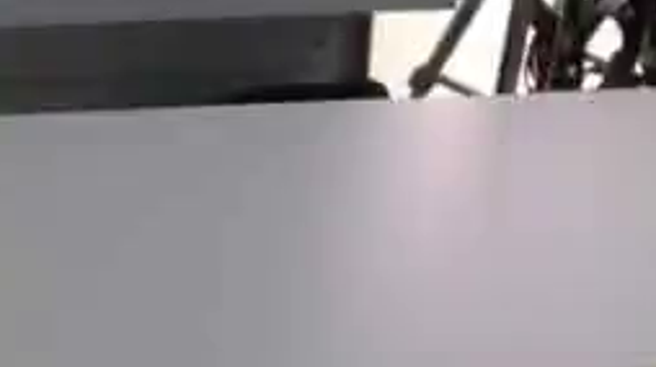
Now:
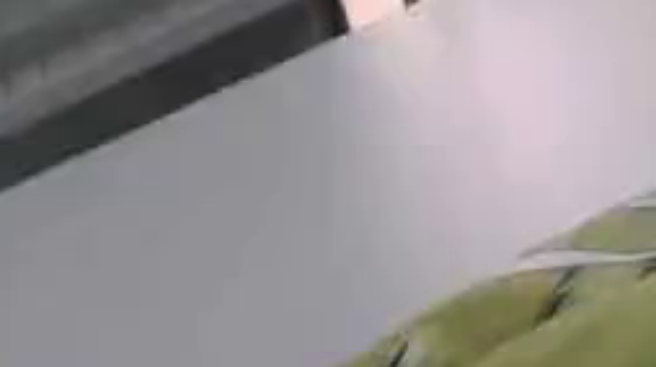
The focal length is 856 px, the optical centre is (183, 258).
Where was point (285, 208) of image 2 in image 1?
[410, 345]
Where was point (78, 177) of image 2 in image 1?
[79, 145]
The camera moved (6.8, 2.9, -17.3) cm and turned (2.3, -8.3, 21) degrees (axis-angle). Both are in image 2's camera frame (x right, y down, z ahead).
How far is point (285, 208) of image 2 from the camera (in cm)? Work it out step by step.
Same point in image 1: (410, 345)
Lens distortion: small
With the camera's turn undone = (410, 345) rotated by (-2.3, 8.3, -21) degrees = (571, 269)
Parallax in x = 571 − 285 = 286 px
Pixels from centre = 571 − 183 = 388 px
Depth = (focal length × move right − pixels from centre × move ahead) / parallax = (856 × 6.8 − 388 × (-17.3)) / 286 = (5820.8 − (-6712.4)) / 286 = 12533.2 / 286 = 43.8 cm
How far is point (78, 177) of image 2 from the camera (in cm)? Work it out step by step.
Same point in image 1: (79, 145)
Lens distortion: small
With the camera's turn undone = (79, 145) rotated by (-2.3, 8.3, -21) degrees = (174, 202)
Parallax in x = 174 − 78 = 96 px
Pixels from centre = 174 − 183 = -9 px
Depth = (focal length × move right − pixels from centre × move ahead) / parallax = (856 × 6.8 − (-9) × (-17.3)) / 96 = (5820.8 − 155.7) / 96 = 5665.1 / 96 = 59.0 cm
